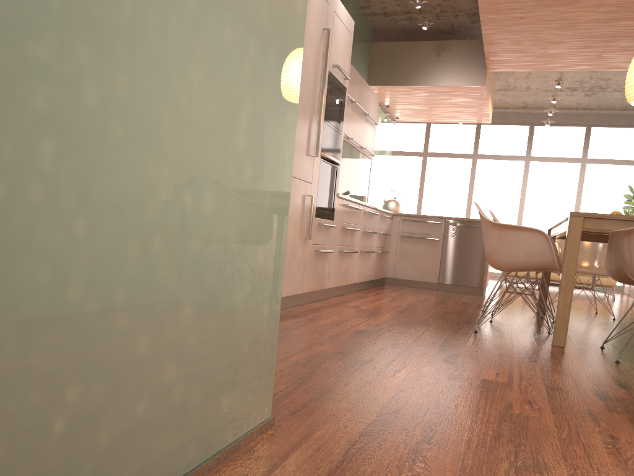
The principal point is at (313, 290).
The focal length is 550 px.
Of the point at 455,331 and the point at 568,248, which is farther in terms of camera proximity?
the point at 455,331

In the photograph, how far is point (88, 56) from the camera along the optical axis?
0.73 meters

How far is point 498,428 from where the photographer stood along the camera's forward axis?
1.66 metres

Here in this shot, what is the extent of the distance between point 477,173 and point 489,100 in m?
3.37

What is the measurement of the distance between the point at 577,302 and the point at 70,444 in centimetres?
722

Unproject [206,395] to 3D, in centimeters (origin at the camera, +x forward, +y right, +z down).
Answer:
(115, -22, 22)

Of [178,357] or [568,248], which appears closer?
[178,357]

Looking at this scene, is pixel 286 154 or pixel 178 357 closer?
pixel 178 357

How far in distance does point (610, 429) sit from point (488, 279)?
17.3ft

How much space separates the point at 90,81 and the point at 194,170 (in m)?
0.28

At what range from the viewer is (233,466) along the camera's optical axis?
4.02ft

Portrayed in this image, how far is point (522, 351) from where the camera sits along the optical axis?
9.99 feet

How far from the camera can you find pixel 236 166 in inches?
45.2

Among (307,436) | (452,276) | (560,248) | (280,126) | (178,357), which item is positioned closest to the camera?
(178,357)

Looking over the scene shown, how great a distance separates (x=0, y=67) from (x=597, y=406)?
6.89 feet

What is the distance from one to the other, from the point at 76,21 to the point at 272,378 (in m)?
0.99

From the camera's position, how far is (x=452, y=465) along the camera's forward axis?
1351 millimetres

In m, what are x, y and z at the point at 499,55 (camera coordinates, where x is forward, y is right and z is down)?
(6.33, 2.16, -2.73)

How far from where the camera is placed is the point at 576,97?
9.75 metres

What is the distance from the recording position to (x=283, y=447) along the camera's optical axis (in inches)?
53.5

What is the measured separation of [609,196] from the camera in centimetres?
1046

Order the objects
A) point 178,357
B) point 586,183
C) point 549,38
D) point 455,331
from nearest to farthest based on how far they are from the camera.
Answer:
point 178,357
point 455,331
point 549,38
point 586,183

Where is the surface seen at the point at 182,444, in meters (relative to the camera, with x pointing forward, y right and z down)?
(1.08, -0.26, 0.30)
